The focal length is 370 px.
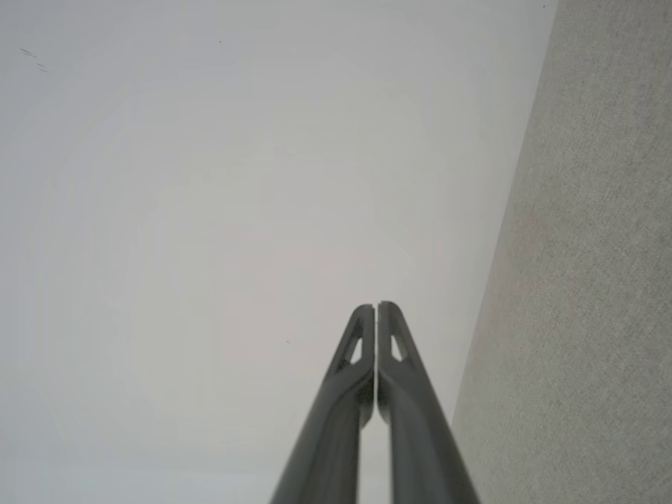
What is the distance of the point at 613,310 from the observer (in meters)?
0.190

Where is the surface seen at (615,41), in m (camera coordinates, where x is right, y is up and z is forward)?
(0.165, 0.125, 0.198)

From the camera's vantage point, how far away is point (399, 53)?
0.465 m

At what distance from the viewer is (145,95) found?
19.61 inches

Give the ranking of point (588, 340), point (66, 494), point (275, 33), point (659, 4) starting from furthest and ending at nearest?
point (66, 494), point (275, 33), point (588, 340), point (659, 4)

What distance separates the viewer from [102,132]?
519mm

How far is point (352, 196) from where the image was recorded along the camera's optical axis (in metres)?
0.541

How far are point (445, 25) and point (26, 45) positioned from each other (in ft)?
1.733

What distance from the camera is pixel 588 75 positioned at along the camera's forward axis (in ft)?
0.740

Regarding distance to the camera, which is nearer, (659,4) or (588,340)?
(659,4)

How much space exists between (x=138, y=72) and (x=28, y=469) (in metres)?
0.849

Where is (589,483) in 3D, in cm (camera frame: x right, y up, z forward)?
(15.4, -14.2, 20.7)

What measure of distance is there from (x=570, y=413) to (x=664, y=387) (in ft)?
0.287

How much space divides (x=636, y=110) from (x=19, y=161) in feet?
2.302

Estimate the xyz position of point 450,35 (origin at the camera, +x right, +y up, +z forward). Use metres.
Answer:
(0.146, 0.277, 0.453)

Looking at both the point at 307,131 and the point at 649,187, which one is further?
the point at 307,131

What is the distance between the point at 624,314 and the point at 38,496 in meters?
1.108

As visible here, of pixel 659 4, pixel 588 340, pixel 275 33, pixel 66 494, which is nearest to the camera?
pixel 659 4

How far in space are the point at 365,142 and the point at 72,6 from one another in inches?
15.46

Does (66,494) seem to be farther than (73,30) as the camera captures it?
Yes

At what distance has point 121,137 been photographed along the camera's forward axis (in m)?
0.521

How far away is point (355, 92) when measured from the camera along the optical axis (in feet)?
1.592

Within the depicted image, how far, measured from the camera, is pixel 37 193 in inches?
21.80
